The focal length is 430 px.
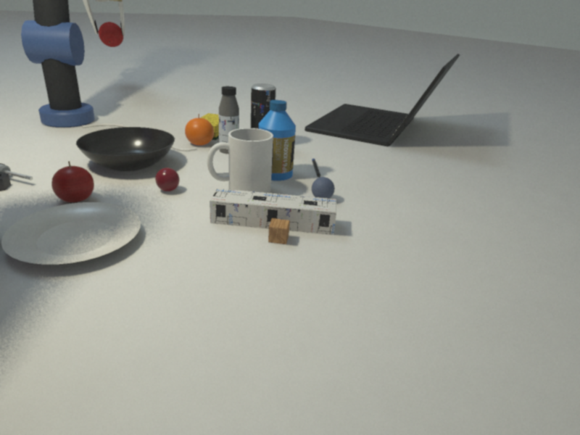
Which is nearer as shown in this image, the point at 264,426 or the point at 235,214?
the point at 264,426

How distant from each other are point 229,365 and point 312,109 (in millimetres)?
1028

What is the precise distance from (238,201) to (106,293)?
225 mm

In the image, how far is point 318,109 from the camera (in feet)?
4.312

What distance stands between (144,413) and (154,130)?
2.132ft

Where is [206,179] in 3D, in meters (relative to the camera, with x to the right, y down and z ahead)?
(-0.152, -0.070, 0.786)

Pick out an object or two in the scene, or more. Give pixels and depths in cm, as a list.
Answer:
- ball (167,179): 70.6 cm
- box (272,207): 62.0 cm
- bottle (228,114): 87.5 cm
- plate (70,233): 58.5 cm

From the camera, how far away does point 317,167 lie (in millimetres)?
855

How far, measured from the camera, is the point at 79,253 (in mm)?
543

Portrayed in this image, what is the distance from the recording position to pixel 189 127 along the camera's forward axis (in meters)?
0.919

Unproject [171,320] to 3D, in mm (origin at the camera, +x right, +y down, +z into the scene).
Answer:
(-124, 108, 450)

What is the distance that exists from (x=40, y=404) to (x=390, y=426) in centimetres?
28.9

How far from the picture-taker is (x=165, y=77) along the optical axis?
1.630 m

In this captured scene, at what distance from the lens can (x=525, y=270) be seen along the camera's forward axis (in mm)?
577

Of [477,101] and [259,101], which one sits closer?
[259,101]

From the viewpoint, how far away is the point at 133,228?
0.585 metres

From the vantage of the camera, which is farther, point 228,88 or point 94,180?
point 228,88

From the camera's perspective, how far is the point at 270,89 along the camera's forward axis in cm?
89.6
